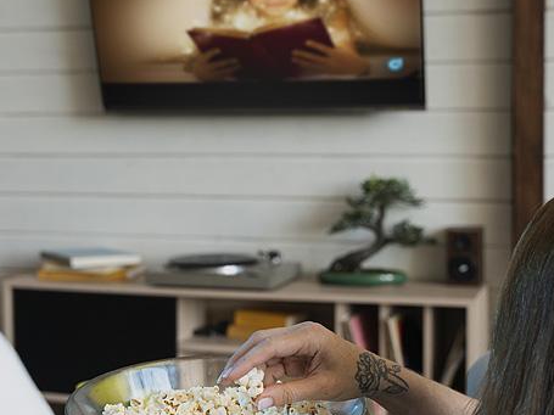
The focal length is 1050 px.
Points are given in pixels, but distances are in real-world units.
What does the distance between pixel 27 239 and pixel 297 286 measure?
1227mm

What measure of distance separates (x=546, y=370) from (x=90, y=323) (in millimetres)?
3001

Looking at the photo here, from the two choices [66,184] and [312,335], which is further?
[66,184]

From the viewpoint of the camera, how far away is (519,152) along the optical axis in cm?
340

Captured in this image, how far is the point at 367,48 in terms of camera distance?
11.7ft

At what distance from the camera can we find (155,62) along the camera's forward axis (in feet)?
12.7

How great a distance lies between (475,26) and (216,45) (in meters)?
0.91

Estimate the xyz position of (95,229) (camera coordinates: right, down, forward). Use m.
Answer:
(-0.71, 0.09, 4.12)

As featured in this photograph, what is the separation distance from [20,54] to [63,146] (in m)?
0.40

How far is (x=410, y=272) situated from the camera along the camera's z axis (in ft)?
12.3

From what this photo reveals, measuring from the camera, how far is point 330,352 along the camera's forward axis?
1.39m

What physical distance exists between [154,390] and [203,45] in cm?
263

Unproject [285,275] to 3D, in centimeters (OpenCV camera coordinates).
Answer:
(3, 24, 371)

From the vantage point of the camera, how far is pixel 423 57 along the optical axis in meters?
3.51

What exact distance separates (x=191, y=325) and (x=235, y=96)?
2.78ft

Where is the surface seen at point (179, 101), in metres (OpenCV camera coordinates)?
(-0.35, -0.38, 3.83)

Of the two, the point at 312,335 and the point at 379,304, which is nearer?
the point at 312,335

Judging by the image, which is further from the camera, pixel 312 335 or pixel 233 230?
pixel 233 230

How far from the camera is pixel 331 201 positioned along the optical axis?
149 inches

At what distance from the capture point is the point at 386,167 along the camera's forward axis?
12.1 ft

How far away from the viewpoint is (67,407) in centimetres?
118
